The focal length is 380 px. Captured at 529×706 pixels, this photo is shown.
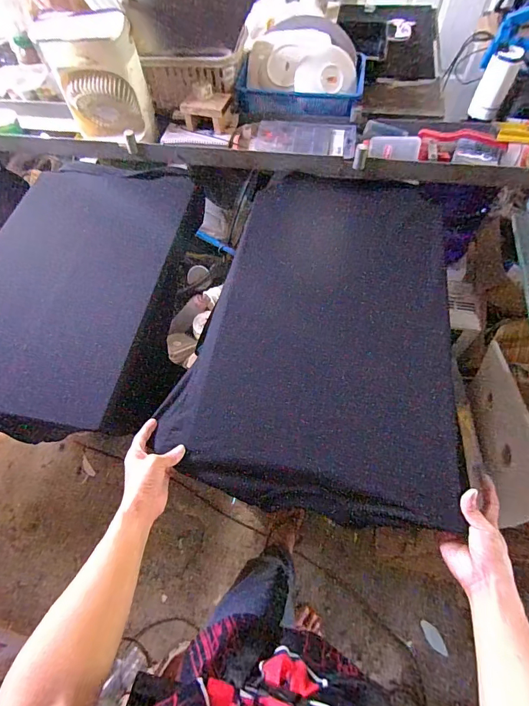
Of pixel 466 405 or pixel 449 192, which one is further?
pixel 466 405

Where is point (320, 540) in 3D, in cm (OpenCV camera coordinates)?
(19.3, 65.5, 134.3)

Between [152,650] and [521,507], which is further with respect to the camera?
[152,650]

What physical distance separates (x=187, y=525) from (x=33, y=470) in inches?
26.55

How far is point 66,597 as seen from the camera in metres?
0.414

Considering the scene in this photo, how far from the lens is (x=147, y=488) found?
0.542 meters

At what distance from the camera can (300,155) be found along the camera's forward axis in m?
0.946

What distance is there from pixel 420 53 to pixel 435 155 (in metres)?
0.572

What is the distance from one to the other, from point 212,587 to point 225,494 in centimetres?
29.9

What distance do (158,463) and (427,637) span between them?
115.7cm

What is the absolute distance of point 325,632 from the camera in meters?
1.242

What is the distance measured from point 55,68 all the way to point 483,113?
105.1 cm

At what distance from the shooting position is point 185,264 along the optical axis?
137.9 cm

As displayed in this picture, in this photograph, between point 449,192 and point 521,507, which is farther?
point 521,507

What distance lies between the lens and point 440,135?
919 mm

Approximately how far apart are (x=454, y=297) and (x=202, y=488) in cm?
112.7

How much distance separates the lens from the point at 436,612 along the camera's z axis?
121.5cm

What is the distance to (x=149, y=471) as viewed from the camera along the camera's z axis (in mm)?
551

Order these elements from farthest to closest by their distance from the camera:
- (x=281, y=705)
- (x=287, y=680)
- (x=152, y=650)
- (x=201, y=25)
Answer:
(x=152, y=650) > (x=201, y=25) > (x=287, y=680) > (x=281, y=705)

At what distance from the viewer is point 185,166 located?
0.992m

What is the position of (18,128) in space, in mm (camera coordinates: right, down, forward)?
(-756, -691, 1137)

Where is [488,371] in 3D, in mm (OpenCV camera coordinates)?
(680, 55, 1189)

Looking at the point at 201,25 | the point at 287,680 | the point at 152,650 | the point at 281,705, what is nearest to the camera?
the point at 281,705
